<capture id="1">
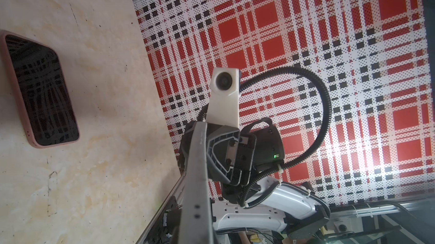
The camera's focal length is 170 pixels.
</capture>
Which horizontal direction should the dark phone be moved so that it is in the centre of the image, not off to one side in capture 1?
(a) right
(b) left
a
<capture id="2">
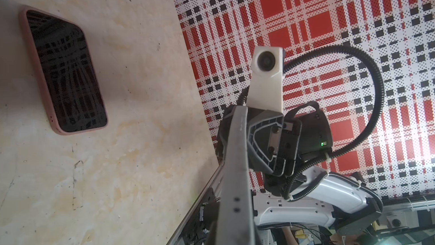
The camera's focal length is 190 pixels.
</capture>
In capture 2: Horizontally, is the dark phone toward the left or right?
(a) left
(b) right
a
